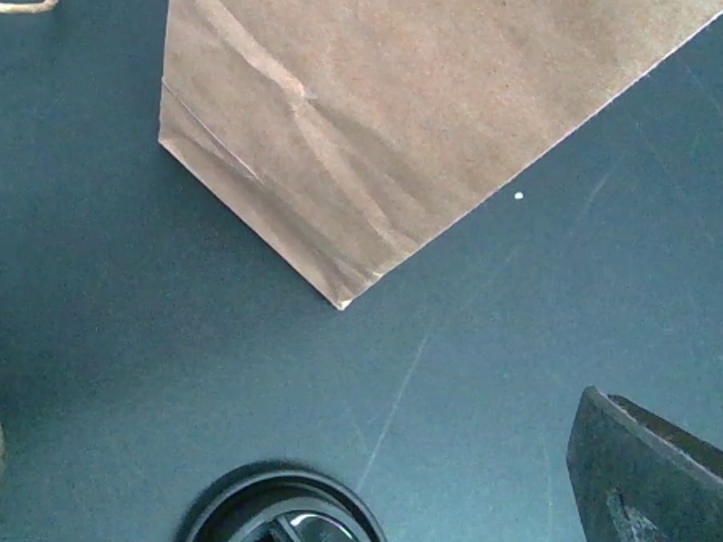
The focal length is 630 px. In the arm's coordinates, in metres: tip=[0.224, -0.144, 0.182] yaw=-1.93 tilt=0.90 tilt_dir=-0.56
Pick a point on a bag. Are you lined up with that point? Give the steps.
Bag: pixel (411, 0)
Spot straight below the gripper: (183, 464)
Error right in the image: about 0.030 m
Error up in the image: about 0.094 m
Image right, in the arm's axes = (cos(yaw), sin(yaw)) = (cos(-1.93), sin(-1.93)) = (-0.352, -0.936)
Image up, in the arm's axes = (-sin(yaw), cos(yaw)) = (0.936, -0.352)
Move = error right * image right + error up * image up = 0.030 * (-0.352, -0.936) + 0.094 * (0.936, -0.352) = (0.077, -0.061) m
New position = tip + move = (0.224, -0.144) + (0.077, -0.061) = (0.301, -0.205) m
Length of the move = sqrt(0.077^2 + (-0.061)^2) = 0.098 m
Lined up (within 0.02 m)? 0.098 >= 0.02, so no
